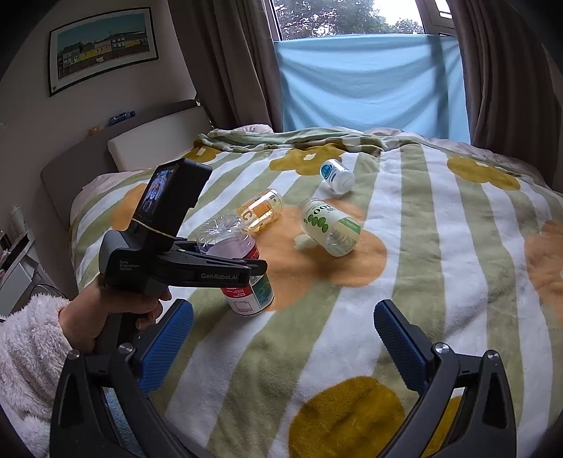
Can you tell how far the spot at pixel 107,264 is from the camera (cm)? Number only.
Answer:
11.1
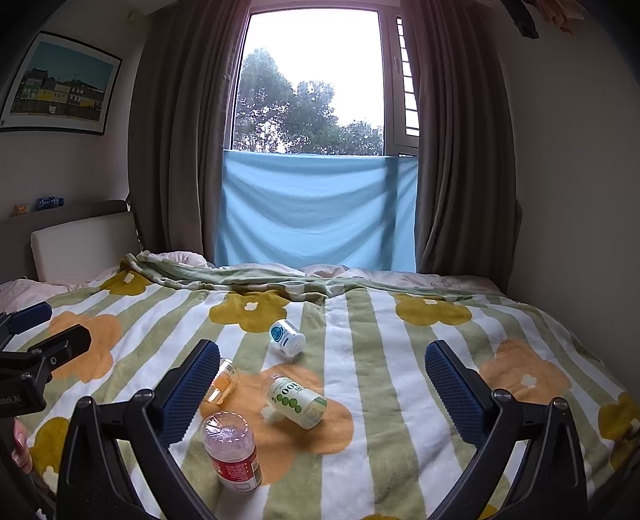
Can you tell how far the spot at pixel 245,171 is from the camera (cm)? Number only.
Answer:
117.5
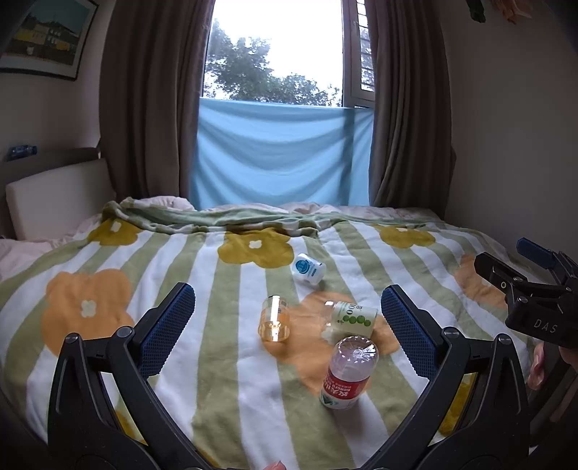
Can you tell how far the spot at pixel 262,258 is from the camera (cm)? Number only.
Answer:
65.7
